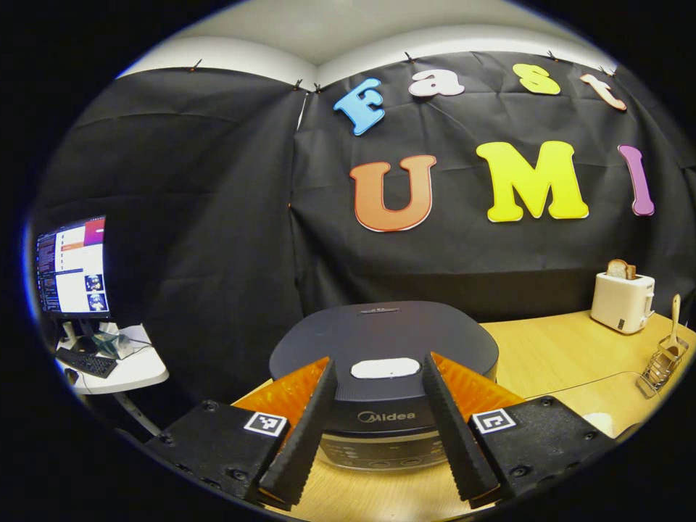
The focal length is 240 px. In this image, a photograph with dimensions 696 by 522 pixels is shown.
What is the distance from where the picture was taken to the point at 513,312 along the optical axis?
0.529 meters

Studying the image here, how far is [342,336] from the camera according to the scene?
0.197 meters

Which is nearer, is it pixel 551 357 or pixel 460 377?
pixel 460 377

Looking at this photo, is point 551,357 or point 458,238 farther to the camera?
point 458,238

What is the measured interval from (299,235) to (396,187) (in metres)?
0.419

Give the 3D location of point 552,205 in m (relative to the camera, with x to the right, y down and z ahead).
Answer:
(0.547, -0.179, 0.424)

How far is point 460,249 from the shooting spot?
0.587 meters

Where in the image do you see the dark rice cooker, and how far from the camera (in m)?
(384, 341), 0.176 m

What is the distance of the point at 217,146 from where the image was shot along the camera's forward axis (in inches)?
26.82

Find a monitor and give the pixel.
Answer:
(72,264)

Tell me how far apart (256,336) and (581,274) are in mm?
1133

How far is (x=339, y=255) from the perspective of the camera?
78.5cm

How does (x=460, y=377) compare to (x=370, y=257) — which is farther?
(x=370, y=257)

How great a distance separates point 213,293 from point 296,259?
0.357 m

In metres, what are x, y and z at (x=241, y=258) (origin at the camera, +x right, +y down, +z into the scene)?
(-0.397, -0.011, 0.790)

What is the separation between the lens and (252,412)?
69 mm

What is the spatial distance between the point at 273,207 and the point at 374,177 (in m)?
0.412

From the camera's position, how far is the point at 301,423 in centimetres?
7.1

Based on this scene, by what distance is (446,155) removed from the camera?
0.584 meters
